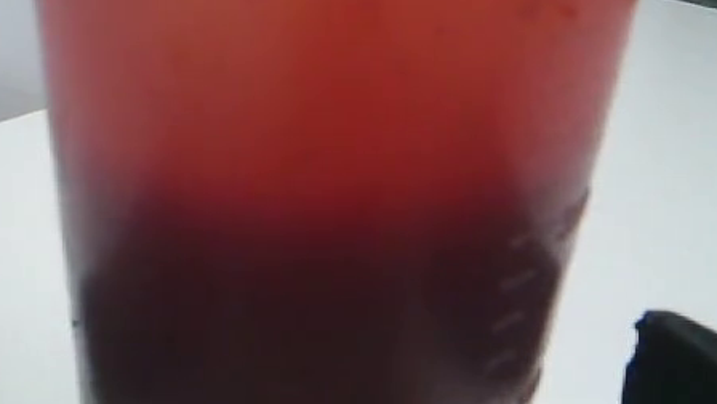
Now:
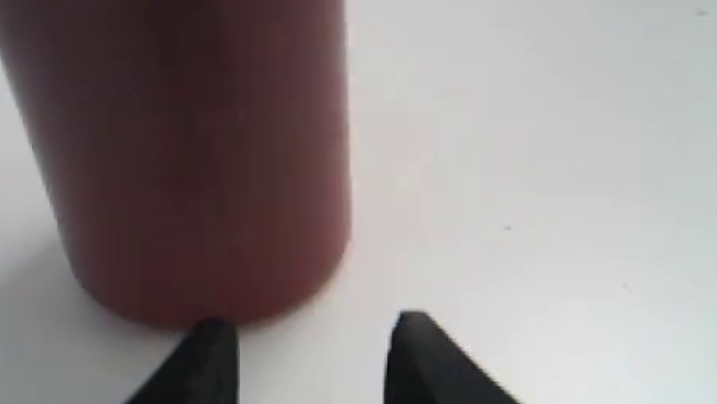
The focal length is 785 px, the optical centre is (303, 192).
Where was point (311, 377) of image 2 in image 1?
out of view
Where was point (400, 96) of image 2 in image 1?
hidden
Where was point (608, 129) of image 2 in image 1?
[596, 399]
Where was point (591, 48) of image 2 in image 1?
[607, 292]
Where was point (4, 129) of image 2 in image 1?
out of view
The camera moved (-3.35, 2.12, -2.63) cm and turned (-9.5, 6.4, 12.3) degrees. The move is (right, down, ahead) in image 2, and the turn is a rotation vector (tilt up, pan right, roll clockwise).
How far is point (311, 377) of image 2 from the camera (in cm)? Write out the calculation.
Match in image 1: out of view, so can't triangulate
Estimated depth: about 16.3 cm
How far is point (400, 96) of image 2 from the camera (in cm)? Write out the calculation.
Match in image 1: hidden, so can't triangulate
Estimated depth: about 24.4 cm
